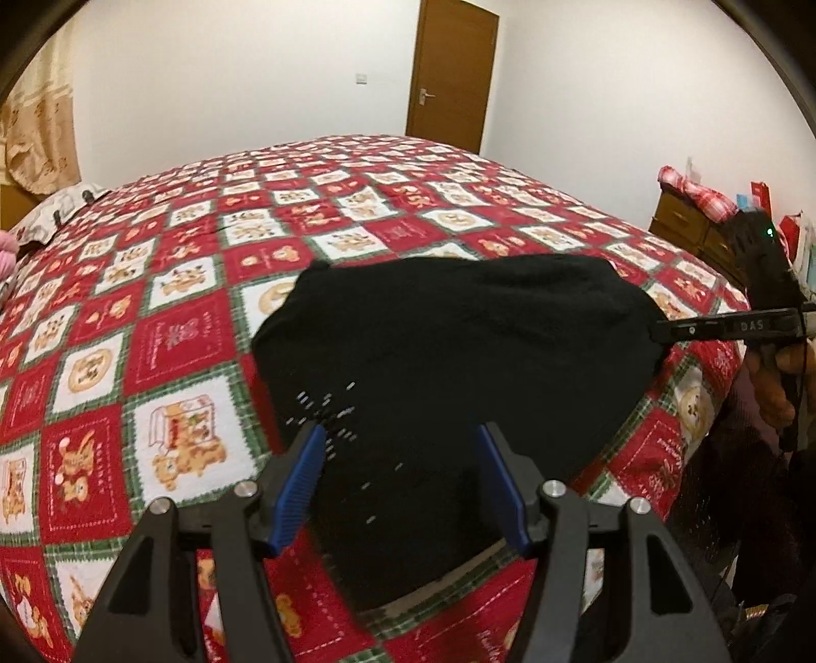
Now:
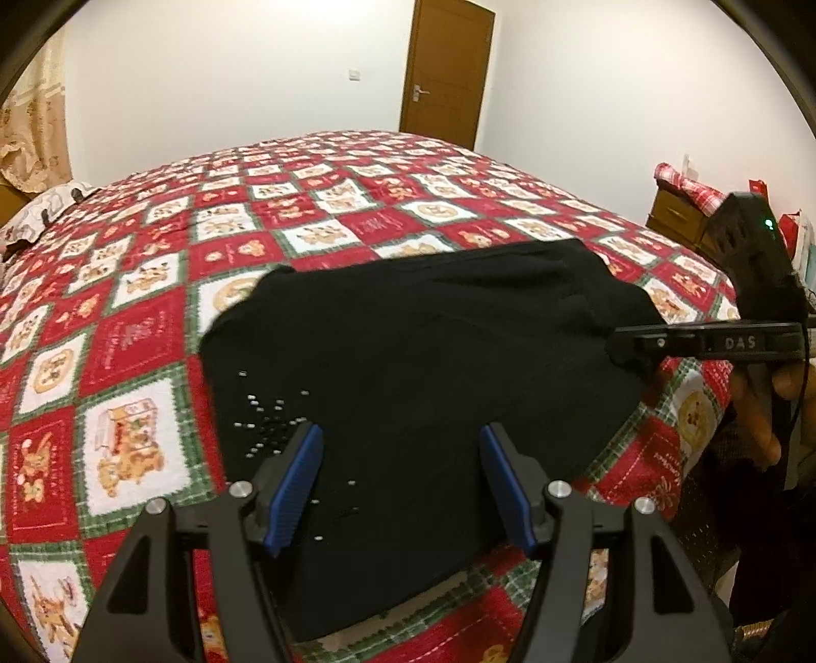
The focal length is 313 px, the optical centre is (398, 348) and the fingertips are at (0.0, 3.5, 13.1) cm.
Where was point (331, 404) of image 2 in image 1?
[373, 397]
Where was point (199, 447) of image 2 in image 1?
[262, 438]
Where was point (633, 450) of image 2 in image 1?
[639, 436]
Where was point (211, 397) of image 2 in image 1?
[268, 392]
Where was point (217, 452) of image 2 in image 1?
[280, 442]
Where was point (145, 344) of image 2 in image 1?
[192, 344]
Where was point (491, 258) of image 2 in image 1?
[514, 261]
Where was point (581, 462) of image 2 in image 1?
[594, 447]
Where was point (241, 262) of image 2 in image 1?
[279, 267]
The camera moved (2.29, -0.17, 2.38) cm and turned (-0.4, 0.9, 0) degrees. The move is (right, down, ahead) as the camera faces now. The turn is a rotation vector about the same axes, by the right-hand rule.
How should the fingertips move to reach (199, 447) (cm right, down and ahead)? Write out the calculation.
Match in image 1: (262, 438)
Lens distortion: too large to triangulate
Estimated depth ≈ 12.2 cm
Right of the camera ≈ -9.5 cm
Down from the camera ≈ 4.7 cm
From the fingertips = (right, down, depth) - fingertips = (-9.5, 4.7, 12.2) - (0.0, 3.5, 13.1) = (-9.5, 1.2, -0.9) cm
Would closing now pinch that exact spot? no
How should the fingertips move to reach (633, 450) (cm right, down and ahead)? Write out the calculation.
Match in image 1: (639, 436)
Lens distortion: large, but it mostly cancels out here
With the camera's turn undone = (639, 436) rotated by (0.4, -0.9, 0) degrees = (631, 433)
Disparity in y = 433 - 450 = -17 px
Pixels from centre = 433 - 348 = 85 px
Depth = (focal length × move down - pixels from centre × move ahead) / disparity = (313 × (-0.17) - 85 × 2.38) / (-17) = (-53.21 - 202.3) / (-17) = -255.51 / (-17) = 15.0 cm
Right of the camera ≈ 15.1 cm
Down from the camera ≈ 6.5 cm
From the fingertips = (right, down, depth) - fingertips = (15.1, 6.5, 15.0) - (0.0, 3.5, 13.1) = (15.1, 3.0, 1.9) cm
Would closing now pinch that exact spot? no
